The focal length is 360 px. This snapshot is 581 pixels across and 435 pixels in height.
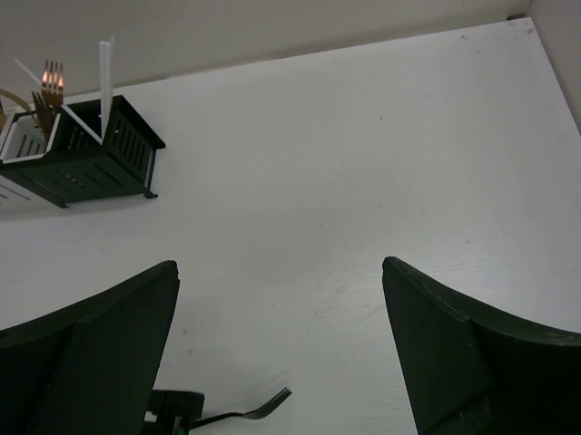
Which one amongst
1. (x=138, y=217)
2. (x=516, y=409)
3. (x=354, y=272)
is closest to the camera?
(x=516, y=409)

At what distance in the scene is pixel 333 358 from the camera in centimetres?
44.3

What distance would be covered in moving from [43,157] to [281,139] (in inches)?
13.75

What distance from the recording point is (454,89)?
566 millimetres

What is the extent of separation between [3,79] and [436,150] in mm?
828

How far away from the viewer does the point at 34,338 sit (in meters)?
0.071

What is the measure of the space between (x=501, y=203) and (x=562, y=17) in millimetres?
300

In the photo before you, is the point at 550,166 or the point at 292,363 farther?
the point at 550,166

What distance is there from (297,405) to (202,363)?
13.5cm

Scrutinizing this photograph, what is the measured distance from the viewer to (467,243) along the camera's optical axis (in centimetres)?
46.6

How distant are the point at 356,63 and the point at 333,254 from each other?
0.352 meters

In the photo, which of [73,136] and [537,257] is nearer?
[537,257]

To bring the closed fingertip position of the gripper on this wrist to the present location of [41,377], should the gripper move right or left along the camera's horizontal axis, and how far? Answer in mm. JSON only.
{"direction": "left", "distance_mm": 43}

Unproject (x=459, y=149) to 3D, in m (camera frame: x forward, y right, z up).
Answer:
(0.522, 0.245, 0.104)

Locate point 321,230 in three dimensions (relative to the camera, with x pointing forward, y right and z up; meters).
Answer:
(0.514, 0.042, -0.015)

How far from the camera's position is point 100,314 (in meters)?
0.089

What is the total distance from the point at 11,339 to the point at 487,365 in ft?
0.310

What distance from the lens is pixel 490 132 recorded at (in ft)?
1.717

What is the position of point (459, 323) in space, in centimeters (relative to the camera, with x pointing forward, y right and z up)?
(8.0, 3.8, -2.3)

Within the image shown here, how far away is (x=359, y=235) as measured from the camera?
500 millimetres

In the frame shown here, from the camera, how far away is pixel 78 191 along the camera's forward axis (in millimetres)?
570

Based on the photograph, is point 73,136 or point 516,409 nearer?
point 516,409

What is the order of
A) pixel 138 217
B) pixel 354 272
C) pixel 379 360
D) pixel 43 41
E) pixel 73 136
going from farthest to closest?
pixel 43 41, pixel 138 217, pixel 73 136, pixel 354 272, pixel 379 360

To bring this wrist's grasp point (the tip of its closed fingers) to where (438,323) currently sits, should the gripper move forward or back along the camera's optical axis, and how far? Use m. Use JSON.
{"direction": "back", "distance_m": 0.058}

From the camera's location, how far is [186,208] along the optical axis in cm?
57.5

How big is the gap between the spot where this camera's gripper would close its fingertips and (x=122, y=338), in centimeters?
6.7

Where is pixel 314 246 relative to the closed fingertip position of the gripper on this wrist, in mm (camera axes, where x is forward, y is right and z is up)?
(357, 36, -19)
